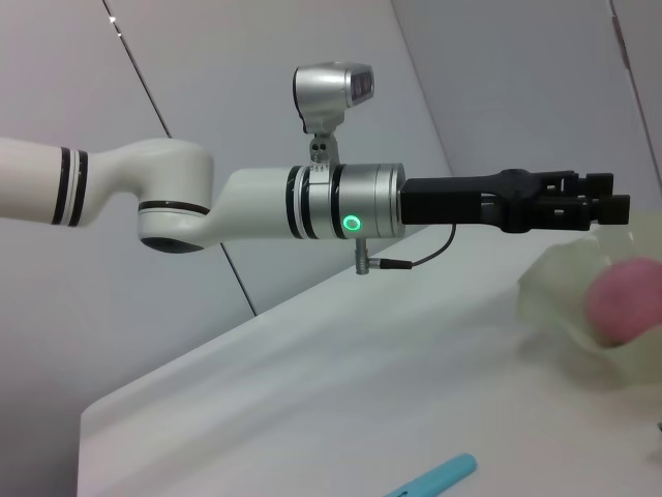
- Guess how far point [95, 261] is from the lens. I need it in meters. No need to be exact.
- 0.80 meters
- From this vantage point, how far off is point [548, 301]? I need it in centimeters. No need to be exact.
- 49 centimeters
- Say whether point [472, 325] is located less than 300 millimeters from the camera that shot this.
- no
